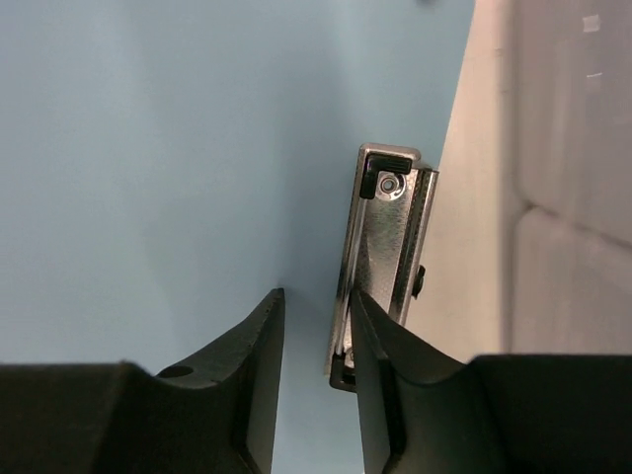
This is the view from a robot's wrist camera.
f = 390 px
Prompt: How far from the tips of my gripper is the metal clip seen at (x=390, y=238)?
Response: roughly 3.8 centimetres

